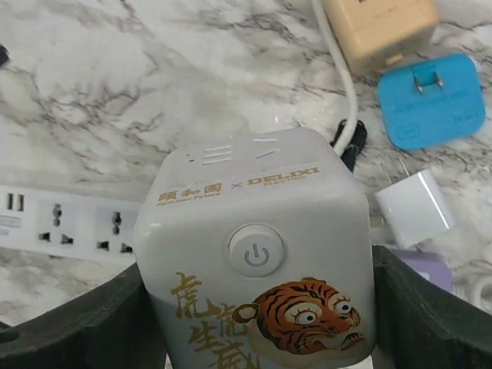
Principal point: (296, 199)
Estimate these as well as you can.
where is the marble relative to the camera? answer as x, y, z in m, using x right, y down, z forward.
[-0.110, -0.123, 0.338]
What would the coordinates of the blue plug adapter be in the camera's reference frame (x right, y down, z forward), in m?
[0.089, -0.065, 0.290]
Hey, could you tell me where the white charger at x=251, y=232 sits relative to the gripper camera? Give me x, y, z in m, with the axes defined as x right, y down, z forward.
[-0.010, 0.008, 0.102]
